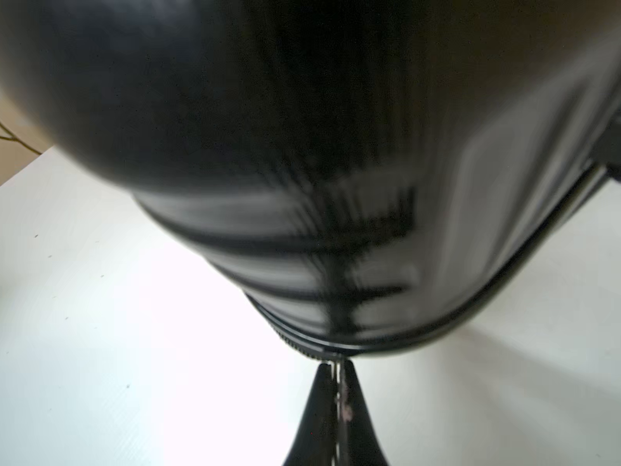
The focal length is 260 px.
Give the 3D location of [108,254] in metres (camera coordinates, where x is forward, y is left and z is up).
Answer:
(0.303, 0.222, -0.022)

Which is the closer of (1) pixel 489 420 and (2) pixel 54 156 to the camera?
(1) pixel 489 420

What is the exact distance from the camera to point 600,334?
0.15 metres

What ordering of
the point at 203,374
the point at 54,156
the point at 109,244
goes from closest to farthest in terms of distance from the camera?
the point at 203,374 < the point at 109,244 < the point at 54,156

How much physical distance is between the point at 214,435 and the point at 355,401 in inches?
6.14

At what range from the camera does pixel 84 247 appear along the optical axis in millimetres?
321

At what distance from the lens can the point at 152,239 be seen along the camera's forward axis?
297mm

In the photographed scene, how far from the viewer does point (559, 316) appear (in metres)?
0.16

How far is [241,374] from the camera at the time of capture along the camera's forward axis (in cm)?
19.8

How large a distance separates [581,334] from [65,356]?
1.317 feet

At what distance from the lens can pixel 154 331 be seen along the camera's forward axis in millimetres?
238

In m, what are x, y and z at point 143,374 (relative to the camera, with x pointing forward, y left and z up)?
(0.220, 0.133, -0.106)

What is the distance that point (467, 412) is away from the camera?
150 millimetres

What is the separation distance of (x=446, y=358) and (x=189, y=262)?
0.23m

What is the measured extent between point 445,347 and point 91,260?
1.184ft

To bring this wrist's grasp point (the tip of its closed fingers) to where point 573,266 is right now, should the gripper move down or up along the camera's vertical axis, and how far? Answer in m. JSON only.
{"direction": "up", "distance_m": 0.028}

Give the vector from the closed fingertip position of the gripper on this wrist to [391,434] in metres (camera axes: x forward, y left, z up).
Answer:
(0.060, -0.042, -0.064)

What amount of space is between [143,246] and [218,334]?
0.475 feet

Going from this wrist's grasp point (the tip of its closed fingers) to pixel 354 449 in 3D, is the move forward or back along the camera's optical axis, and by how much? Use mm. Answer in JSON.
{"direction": "back", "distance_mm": 34}

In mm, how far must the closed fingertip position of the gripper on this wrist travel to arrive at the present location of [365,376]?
94

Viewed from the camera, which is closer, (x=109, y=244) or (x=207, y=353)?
(x=207, y=353)

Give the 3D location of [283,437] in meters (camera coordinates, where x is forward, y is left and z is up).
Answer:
(0.171, 0.017, -0.123)

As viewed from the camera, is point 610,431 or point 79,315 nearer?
point 610,431

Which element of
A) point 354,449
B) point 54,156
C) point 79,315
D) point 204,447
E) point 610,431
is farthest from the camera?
point 54,156

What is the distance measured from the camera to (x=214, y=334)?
220mm

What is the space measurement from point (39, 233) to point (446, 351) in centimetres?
48.3

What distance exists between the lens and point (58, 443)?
0.692 feet
